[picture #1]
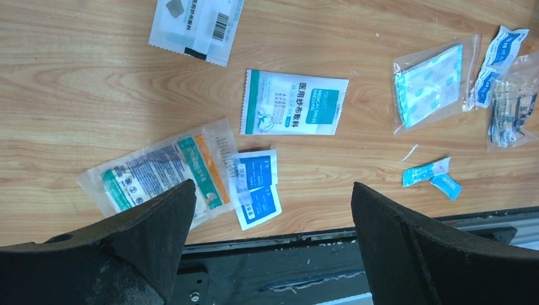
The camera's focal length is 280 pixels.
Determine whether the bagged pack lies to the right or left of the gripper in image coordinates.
right
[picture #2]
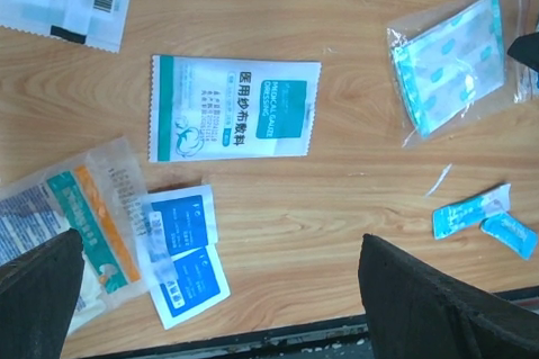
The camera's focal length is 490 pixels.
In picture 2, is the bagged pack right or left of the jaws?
right
